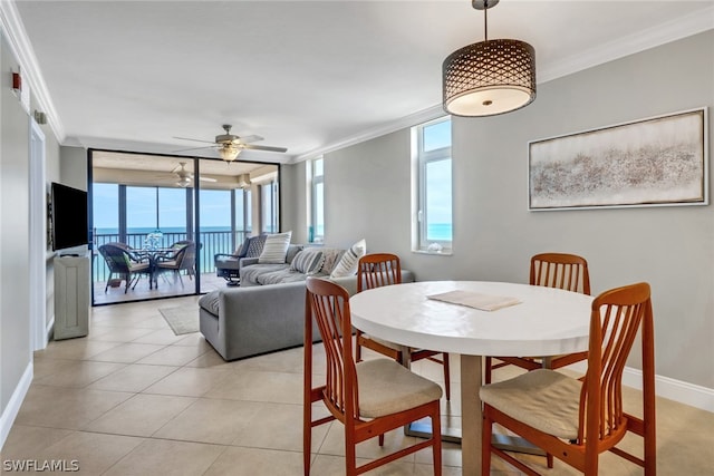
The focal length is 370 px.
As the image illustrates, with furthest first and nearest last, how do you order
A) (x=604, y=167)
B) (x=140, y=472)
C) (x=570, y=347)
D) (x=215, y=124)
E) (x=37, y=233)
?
1. (x=215, y=124)
2. (x=37, y=233)
3. (x=604, y=167)
4. (x=140, y=472)
5. (x=570, y=347)

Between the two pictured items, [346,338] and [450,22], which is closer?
[346,338]

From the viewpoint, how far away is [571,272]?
2279 millimetres

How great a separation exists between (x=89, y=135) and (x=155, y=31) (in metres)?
3.60

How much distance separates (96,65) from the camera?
2.81 meters

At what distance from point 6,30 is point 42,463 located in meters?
2.43

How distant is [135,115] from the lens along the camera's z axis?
13.5 ft

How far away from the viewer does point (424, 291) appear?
2074 mm

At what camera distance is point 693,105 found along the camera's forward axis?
2.23 m

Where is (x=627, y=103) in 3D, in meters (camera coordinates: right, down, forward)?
(1.84, -0.92, 2.50)

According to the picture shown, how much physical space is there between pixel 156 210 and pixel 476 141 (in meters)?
6.32

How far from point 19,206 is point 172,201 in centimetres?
481

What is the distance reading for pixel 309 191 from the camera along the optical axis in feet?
21.4

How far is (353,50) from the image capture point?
2.60m

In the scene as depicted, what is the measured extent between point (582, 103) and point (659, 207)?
3.04 ft

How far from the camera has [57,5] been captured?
6.72 ft

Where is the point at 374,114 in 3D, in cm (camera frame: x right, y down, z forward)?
(19, -138, 410)

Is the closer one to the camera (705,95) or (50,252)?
(705,95)

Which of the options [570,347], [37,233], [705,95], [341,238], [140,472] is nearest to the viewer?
[570,347]

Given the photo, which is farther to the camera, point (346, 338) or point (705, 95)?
point (705, 95)

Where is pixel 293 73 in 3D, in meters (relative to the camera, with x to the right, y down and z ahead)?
(-0.51, -1.34, 2.97)

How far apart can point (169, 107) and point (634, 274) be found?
14.4ft

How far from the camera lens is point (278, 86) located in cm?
326
